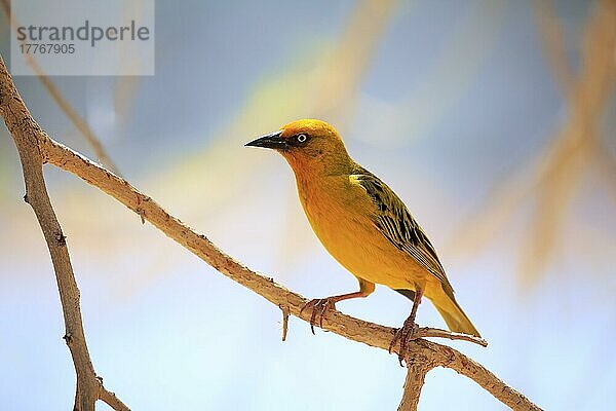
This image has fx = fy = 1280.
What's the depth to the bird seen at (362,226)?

Close to 645 millimeters.

